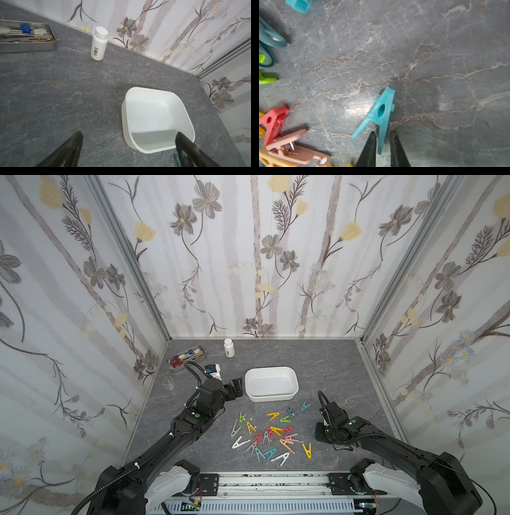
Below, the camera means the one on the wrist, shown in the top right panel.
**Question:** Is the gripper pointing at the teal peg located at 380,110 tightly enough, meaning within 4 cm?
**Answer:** Yes.

